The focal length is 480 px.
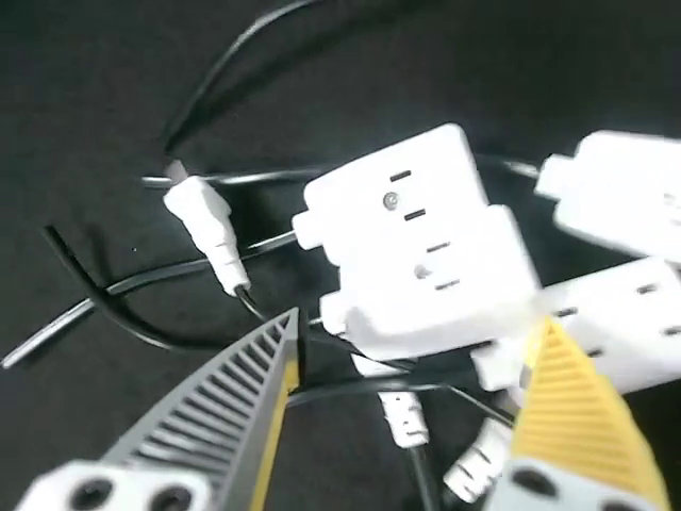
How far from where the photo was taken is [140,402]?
0.174 metres

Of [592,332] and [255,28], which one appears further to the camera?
[255,28]

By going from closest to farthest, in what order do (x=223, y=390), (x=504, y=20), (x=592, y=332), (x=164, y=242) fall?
(x=223, y=390) → (x=592, y=332) → (x=504, y=20) → (x=164, y=242)

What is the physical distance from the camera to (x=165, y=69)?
17.1 cm

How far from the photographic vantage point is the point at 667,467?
13.8 centimetres

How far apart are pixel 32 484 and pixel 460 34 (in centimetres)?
22.1

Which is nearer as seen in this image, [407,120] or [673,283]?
[673,283]

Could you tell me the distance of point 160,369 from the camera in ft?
0.564

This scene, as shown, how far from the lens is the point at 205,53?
168 millimetres

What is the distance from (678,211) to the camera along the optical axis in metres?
0.122

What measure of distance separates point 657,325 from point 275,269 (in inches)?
4.24

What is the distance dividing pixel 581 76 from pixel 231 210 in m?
0.116

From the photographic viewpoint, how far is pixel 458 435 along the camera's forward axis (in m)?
0.151

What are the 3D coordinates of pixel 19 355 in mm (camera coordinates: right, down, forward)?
(-115, 39, 180)

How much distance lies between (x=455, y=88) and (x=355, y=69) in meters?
0.033

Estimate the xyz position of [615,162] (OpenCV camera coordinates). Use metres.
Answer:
(0.075, -0.023, 0.127)

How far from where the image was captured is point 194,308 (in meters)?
0.169

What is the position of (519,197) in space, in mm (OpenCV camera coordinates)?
(58, -16, 147)

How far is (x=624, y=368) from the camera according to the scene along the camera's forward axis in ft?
0.392

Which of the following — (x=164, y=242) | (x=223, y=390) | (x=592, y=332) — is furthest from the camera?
(x=164, y=242)

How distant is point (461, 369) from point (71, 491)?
0.100 metres

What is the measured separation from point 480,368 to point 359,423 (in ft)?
0.156

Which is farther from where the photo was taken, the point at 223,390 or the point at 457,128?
the point at 457,128
